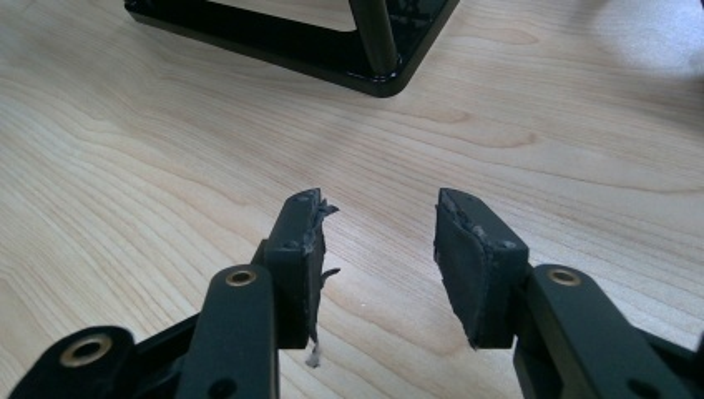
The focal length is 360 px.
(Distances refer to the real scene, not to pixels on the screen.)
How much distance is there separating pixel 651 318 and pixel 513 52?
0.454 feet

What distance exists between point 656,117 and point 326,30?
178 mm

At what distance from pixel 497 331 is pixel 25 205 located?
31.7 cm

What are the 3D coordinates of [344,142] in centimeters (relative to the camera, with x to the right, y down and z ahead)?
(-0.4, -3.1, 19.9)

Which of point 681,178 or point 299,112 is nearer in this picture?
point 681,178

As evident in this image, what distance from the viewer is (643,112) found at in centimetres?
16.0

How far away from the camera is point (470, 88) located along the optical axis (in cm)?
19.1

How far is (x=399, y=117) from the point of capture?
0.196m

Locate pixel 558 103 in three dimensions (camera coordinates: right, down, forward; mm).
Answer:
(100, -46, 173)

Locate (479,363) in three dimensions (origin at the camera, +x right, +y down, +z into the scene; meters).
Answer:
(0.050, 0.064, 0.139)

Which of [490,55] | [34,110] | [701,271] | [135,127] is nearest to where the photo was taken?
[701,271]

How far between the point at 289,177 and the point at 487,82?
4.60 inches

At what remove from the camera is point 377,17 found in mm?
165

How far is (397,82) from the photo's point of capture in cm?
19.5

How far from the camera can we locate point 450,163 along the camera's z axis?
17.6 cm

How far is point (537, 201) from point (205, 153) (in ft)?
0.616

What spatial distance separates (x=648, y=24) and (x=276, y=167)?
203 mm

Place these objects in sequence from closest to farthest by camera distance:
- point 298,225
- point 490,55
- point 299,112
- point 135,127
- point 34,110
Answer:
point 298,225, point 490,55, point 299,112, point 135,127, point 34,110

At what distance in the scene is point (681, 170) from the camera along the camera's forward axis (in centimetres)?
14.7

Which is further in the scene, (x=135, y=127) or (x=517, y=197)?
(x=135, y=127)

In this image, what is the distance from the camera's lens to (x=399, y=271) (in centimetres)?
16.2

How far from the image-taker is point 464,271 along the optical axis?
0.084 metres

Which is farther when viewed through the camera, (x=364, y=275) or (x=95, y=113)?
(x=95, y=113)
